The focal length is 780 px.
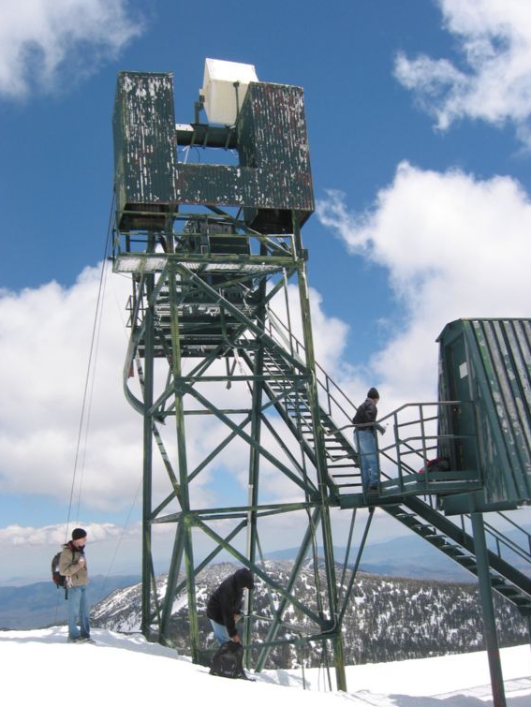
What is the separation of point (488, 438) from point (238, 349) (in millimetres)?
9051

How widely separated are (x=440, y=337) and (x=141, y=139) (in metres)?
8.60

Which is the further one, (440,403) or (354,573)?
(354,573)

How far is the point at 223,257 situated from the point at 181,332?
377 cm

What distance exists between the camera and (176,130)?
67.3ft

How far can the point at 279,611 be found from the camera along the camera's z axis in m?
19.7

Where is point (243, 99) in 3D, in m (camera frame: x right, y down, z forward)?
(-0.61, -6.88, 21.06)

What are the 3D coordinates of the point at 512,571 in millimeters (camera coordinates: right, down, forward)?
(5292, 4669, 16675)

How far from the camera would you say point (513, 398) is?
14.9 metres

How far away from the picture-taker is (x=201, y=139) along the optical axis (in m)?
21.3

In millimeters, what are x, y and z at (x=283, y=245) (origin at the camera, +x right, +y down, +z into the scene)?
(462, -2800, 20210)

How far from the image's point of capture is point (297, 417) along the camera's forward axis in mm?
19305

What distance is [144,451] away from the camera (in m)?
20.7

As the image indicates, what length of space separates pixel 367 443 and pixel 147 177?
26.9ft

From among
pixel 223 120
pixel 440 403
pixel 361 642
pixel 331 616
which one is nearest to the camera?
pixel 440 403

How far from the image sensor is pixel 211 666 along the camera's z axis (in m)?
13.2

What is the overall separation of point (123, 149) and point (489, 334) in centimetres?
975

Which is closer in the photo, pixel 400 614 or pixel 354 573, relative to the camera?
pixel 354 573

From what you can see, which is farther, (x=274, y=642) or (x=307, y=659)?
(x=307, y=659)

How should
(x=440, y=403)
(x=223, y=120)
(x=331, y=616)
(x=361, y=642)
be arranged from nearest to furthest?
(x=440, y=403) < (x=331, y=616) < (x=223, y=120) < (x=361, y=642)

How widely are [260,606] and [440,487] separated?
27.8 metres

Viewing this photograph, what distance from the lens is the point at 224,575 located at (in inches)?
1505

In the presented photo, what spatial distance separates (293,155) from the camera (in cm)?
2030
